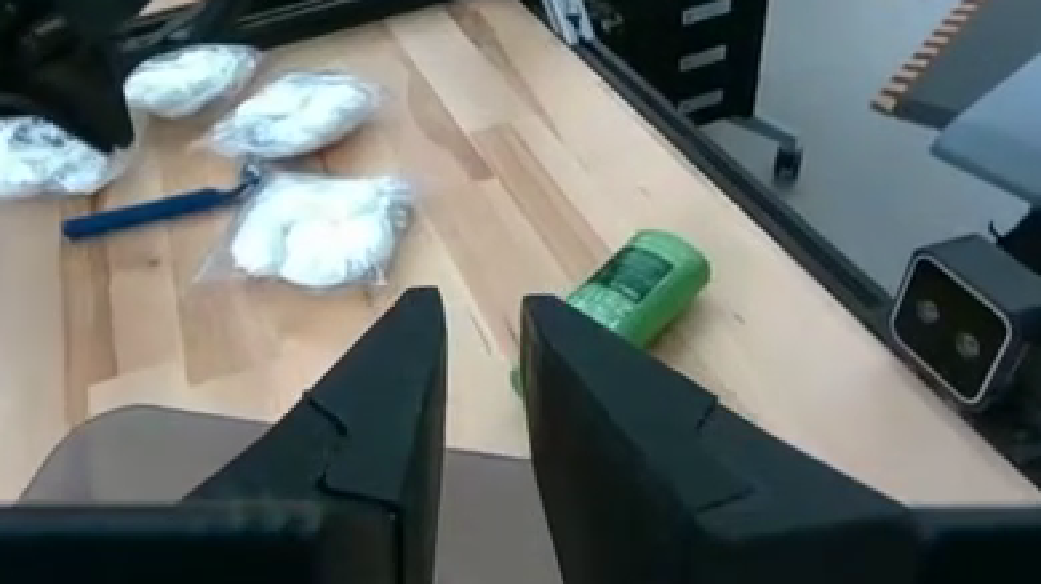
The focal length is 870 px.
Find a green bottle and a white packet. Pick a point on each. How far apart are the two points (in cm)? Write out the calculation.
Green bottle: at (641, 289), depth: about 35.2 cm
White packet: at (308, 110), depth: about 50.7 cm
Offset across the image: about 17.4 cm
Depth offset = 50.7 - 35.2 = 15.5 cm
Total distance = sqrt(offset across the image^2 + depth offset^2) = sqrt(17.4^2 + 15.5^2) = 23.3 cm
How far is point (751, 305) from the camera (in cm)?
37.1
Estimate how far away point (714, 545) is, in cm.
5.4
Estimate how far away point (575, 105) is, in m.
0.514
